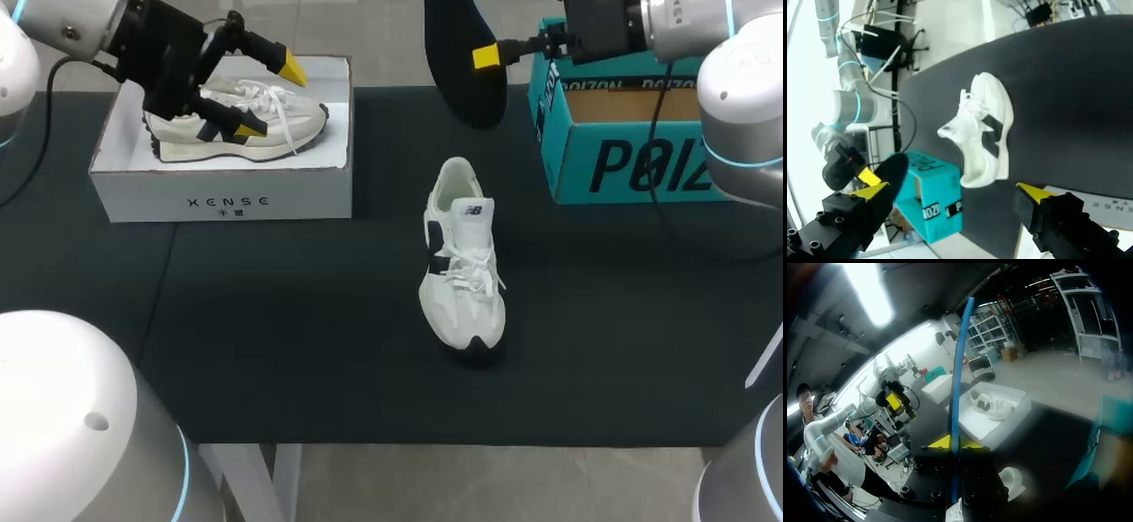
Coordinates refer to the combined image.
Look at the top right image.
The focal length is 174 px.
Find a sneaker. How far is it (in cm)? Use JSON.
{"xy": [982, 128], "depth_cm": 39.6}
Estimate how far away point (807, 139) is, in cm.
225.5
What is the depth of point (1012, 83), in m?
0.41
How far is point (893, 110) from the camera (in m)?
3.27
